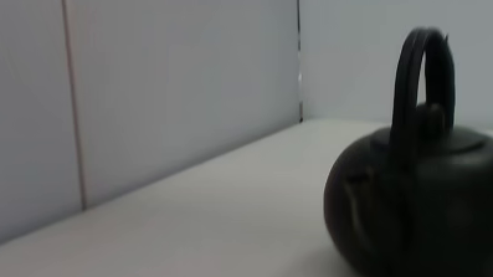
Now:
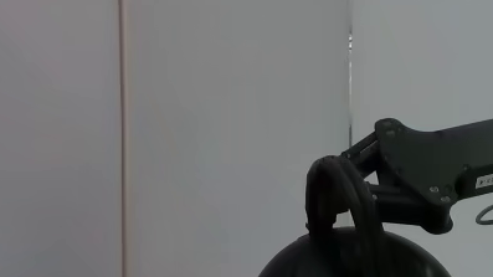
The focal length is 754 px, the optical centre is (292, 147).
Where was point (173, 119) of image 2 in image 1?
out of view
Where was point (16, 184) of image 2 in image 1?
out of view
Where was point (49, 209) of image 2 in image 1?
out of view
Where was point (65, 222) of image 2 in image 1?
[11, 57]
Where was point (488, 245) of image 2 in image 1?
hidden
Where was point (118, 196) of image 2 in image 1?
[64, 31]
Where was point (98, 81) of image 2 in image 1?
out of view
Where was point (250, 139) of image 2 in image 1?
out of view
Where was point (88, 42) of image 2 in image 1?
out of view
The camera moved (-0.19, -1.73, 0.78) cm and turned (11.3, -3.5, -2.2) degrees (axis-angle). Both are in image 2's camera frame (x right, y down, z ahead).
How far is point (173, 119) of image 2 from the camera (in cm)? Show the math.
In image 1: out of view, so can't triangulate
Depth by eye ~ 67.3 cm
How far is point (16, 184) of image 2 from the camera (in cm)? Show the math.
In image 1: out of view, so can't triangulate
Depth by eye ~ 53.5 cm
